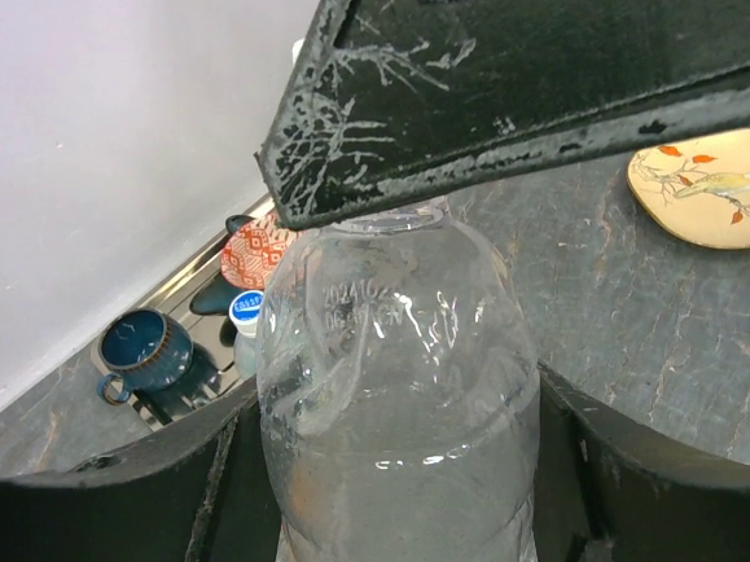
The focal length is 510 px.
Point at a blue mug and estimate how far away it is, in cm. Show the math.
Location: (144, 347)
Edges: (127, 314), (152, 390)
Apparent size = √((152 - 127)² + (390 - 314)²) = 80 px
Physical size ≈ 8.9 cm
Distance = focal length × physical size / apparent size = 510 × 8.9 / 80 = 56.7 cm
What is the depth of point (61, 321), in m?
0.616
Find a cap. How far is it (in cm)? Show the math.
Location: (245, 308)
Edges: (240, 334), (248, 292)
Apparent size = √((248 - 240)² + (334 - 292)²) = 43 px
Physical size ≈ 3.1 cm
Distance = focal length × physical size / apparent size = 510 × 3.1 / 43 = 36.8 cm
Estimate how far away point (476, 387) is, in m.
0.087
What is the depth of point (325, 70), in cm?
6.4
